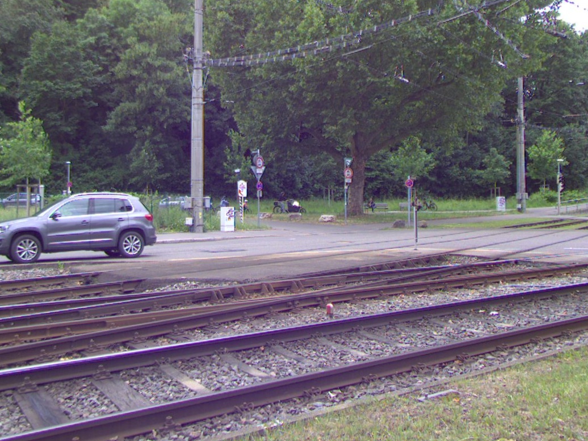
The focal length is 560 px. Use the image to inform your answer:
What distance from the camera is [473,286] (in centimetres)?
1037

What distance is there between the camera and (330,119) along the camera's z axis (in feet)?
116

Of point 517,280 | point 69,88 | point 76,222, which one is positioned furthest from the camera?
point 69,88

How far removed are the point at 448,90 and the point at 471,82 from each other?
354 cm

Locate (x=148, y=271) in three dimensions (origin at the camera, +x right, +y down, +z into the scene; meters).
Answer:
(-2.87, 0.95, 10.85)

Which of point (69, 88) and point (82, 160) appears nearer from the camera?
point (69, 88)

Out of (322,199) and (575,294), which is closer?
(575,294)

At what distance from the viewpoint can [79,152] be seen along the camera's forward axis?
171 ft

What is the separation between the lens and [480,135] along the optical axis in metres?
63.0

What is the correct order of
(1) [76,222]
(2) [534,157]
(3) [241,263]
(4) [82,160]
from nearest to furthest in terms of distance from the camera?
(3) [241,263], (1) [76,222], (4) [82,160], (2) [534,157]

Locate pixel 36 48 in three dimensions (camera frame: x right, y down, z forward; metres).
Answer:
(-24.01, -15.31, 48.98)

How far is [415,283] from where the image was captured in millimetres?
10546

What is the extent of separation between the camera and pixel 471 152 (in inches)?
2461

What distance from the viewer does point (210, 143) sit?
182 feet

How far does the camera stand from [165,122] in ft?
188

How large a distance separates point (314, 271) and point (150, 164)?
39.1 m

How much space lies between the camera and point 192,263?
1195 centimetres

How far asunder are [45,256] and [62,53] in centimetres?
4125

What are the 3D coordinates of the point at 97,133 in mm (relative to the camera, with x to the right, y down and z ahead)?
(-19528, -8240, 53343)

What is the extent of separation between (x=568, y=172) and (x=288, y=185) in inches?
1142

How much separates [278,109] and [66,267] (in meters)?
27.3

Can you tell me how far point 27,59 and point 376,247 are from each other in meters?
52.3

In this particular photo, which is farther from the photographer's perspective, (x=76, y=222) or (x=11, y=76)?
(x=11, y=76)
